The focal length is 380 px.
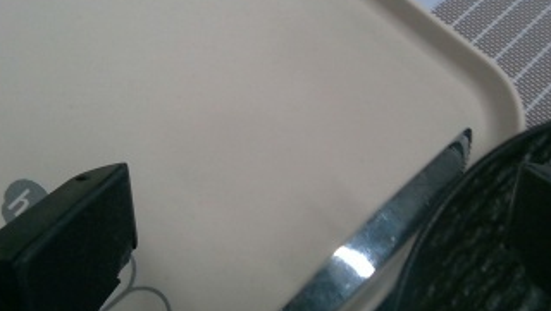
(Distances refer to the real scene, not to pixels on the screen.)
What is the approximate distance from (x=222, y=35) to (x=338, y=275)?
0.120 m

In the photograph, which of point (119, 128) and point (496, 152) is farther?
point (119, 128)

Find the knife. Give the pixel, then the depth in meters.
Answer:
(367, 248), 0.140 meters

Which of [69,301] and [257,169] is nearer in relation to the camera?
[69,301]

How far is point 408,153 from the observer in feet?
0.512

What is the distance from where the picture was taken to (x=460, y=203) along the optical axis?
127 millimetres

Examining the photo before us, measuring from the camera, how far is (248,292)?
141 millimetres

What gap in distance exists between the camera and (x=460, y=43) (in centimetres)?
16.0

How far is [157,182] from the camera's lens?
0.511ft

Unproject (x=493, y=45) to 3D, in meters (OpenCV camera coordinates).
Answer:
(0.103, -0.052, 0.173)

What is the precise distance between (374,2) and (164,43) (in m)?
0.102

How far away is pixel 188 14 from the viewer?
0.183 m

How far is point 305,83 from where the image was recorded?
16.9cm

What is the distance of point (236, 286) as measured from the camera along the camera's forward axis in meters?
0.141

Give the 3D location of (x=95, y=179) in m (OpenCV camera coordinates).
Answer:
(-0.039, 0.005, 0.082)

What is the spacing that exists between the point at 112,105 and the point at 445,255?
0.147m

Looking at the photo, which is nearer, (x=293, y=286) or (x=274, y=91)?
(x=293, y=286)

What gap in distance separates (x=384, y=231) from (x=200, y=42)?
0.390 feet
